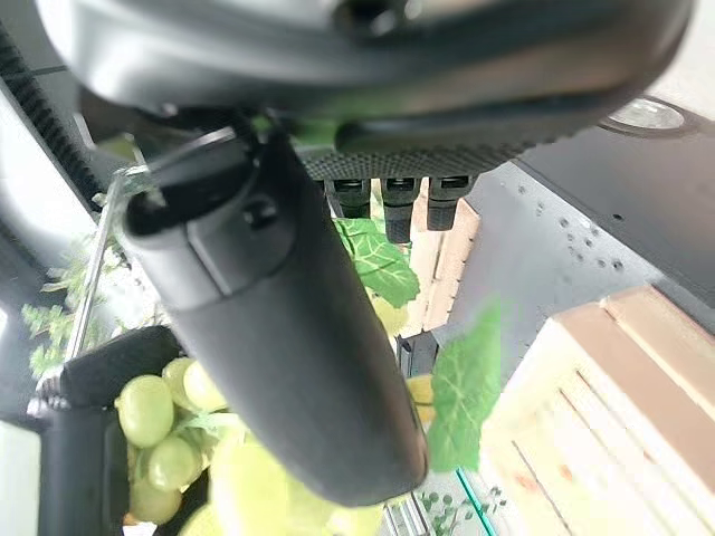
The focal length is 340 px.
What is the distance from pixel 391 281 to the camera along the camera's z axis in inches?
6.12

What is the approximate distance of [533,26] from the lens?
0.040 m

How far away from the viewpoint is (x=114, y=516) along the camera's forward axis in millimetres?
127

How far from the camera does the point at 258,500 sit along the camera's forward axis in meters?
0.112

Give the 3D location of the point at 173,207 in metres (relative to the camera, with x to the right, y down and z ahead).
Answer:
(-0.029, -0.011, 0.053)

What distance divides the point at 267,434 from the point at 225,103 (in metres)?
0.061

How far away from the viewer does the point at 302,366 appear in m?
0.063

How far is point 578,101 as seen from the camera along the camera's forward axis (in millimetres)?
49

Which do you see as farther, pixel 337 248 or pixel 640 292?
pixel 640 292

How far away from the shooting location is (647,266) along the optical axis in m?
0.376

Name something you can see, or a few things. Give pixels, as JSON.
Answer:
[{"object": "grapes", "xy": [158, 413]}]

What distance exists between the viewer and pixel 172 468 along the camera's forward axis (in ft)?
0.428

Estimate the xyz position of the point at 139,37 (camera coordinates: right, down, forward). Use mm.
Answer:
(-26, -29, 40)

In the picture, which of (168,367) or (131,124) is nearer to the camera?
(131,124)

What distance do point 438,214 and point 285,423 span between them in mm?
117

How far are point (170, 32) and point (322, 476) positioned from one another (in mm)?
82

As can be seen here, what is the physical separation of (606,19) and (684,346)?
39.8cm

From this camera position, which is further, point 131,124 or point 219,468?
point 219,468
